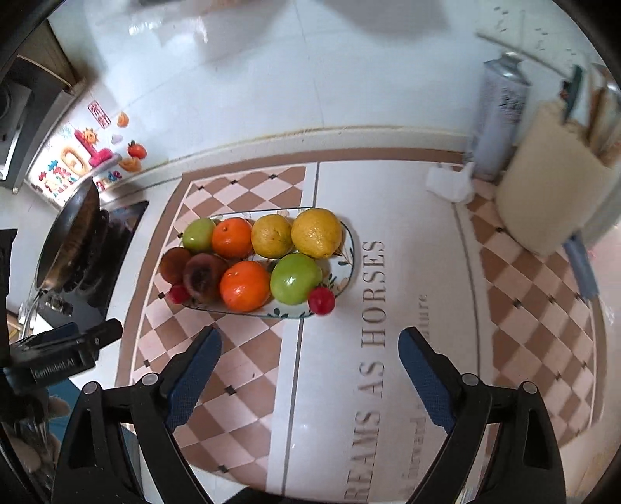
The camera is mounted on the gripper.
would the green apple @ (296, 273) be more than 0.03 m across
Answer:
yes
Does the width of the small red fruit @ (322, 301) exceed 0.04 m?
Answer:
no
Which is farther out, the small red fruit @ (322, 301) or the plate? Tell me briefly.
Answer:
The more distant is the plate.
